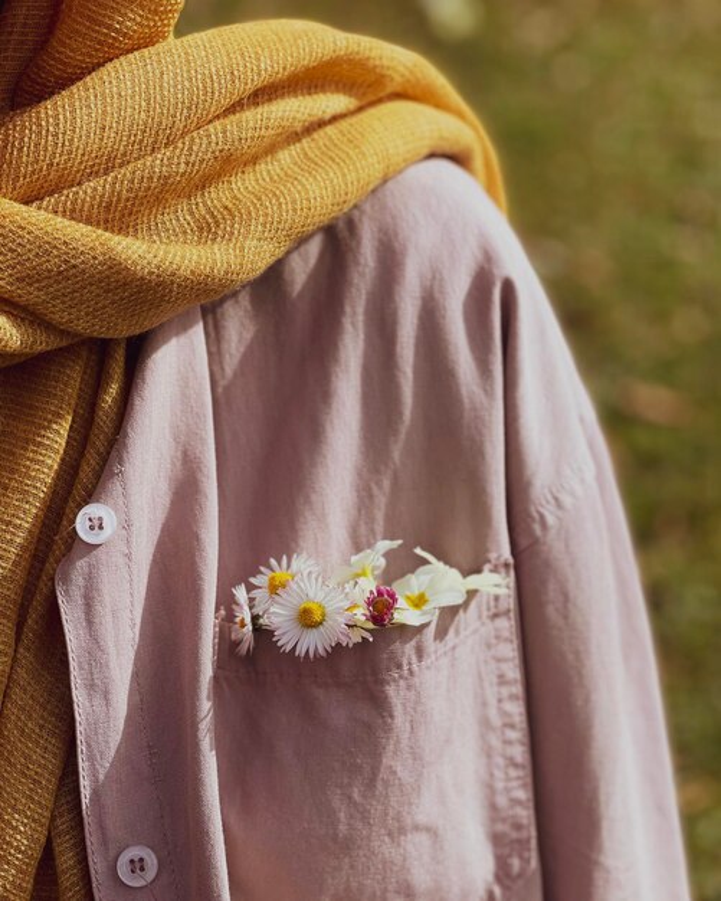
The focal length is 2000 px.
the white daisy flower at (310,615) z distance from camera (cm):
68
the shirt chest pocket at (377,763) width across (cm):
11
the white daisy flower at (310,615) width (cm):
3
